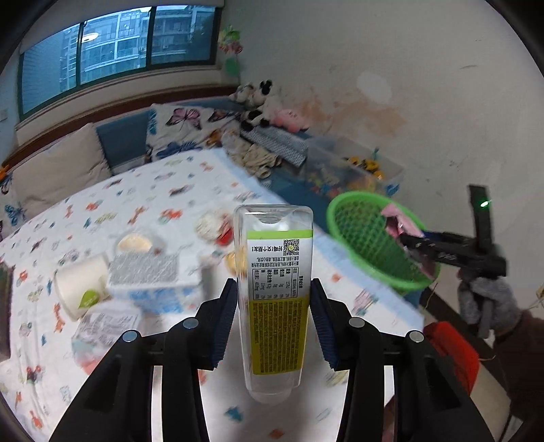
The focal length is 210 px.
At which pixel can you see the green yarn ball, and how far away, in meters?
I can't spot any green yarn ball.

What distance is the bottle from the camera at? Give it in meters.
Maybe 0.109 metres.

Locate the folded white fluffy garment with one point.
I can't spot any folded white fluffy garment.

